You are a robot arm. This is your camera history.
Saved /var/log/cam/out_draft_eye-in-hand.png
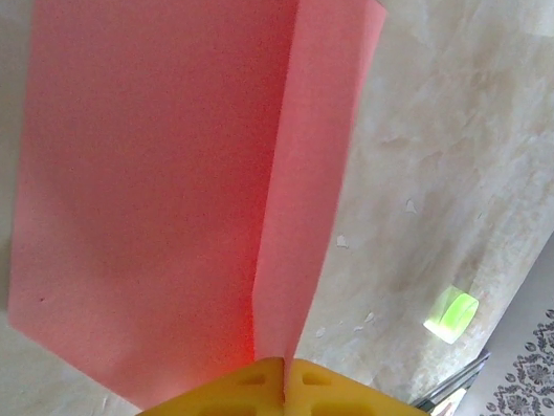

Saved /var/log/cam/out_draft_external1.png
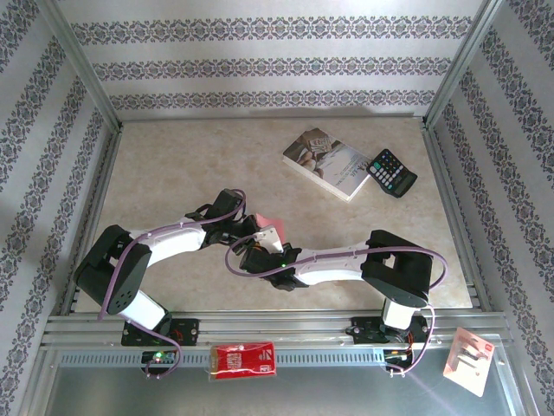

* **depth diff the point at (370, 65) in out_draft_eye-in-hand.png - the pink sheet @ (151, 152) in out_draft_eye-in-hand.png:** 4.0 centimetres
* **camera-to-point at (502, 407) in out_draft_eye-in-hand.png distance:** 62.1 centimetres
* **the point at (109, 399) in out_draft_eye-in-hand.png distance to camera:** 12.7 centimetres
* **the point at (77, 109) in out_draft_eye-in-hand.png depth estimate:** 8.5 centimetres
